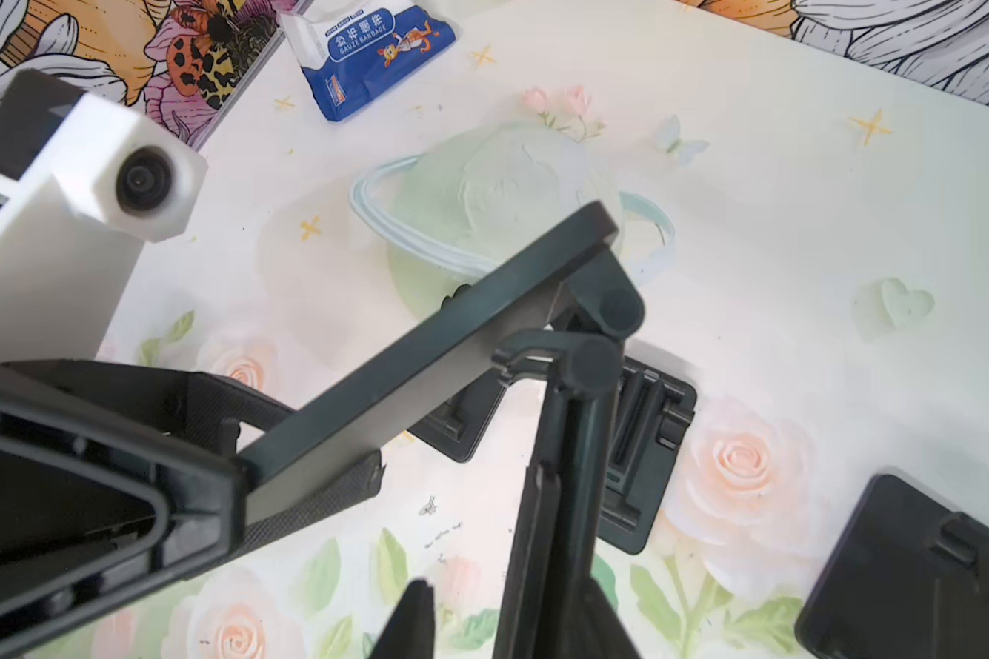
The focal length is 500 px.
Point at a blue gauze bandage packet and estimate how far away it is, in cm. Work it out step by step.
Pixel: (357, 52)
Edge pixels: (303, 71), (427, 12)
Size in pixels = √((427 − 303)² + (71 − 12)²) = 137 px
Real size ≈ 12.3 cm
Distance from the camera = focal length × real size ÷ size in pixels = 500 × 12.3 ÷ 137 = 44.9 cm
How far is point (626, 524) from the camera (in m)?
0.317
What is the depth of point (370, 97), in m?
0.460
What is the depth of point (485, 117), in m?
0.442
